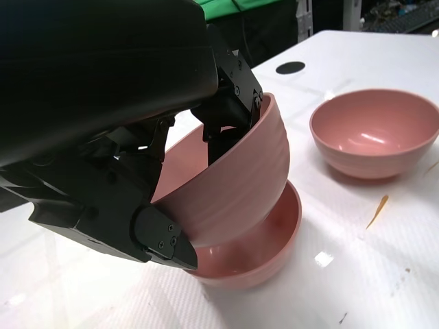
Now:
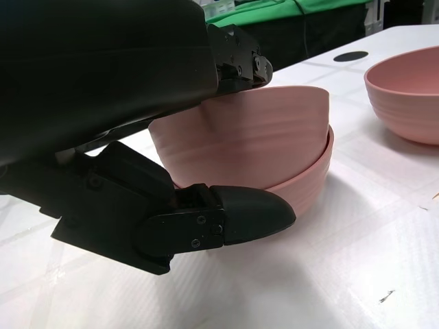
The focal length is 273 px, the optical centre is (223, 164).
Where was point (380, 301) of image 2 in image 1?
[339, 323]
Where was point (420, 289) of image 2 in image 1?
[363, 309]
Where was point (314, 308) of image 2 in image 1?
out of view
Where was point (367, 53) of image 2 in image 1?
[304, 65]
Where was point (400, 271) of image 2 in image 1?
[349, 296]
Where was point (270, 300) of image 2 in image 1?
out of view
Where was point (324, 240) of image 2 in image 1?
[295, 275]
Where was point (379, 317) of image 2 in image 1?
out of view
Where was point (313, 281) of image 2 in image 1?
[293, 313]
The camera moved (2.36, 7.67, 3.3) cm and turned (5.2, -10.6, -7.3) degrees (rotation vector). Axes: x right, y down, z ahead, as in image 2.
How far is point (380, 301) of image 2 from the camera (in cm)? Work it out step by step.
In image 1: (339, 323)
Lens distortion: small
With the camera's turn undone = (339, 323) rotated by (-5.2, 10.6, 7.3) degrees = (387, 397)
Disparity in y = 397 - 301 = 96 px
Pixels from centre = 397 - 164 = 233 px
Depth = (focal length · move down - pixels from centre · move ahead) / disparity = (273 · 7.67 - 233 · 3.3) / 96 = (2093.91 - 768.9) / 96 = 1325.01 / 96 = 13.8 cm
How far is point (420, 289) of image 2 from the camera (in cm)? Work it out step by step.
In image 1: (363, 309)
Lens distortion: small
With the camera's turn undone = (363, 309) rotated by (-5.2, 10.6, 7.3) degrees = (420, 387)
Disparity in y = 387 - 289 = 98 px
Pixels from centre = 387 - 164 = 223 px
Depth = (focal length · move down - pixels from centre · move ahead) / disparity = (273 · 7.67 - 223 · 3.3) / 98 = (2093.91 - 735.9) / 98 = 1358.01 / 98 = 13.9 cm
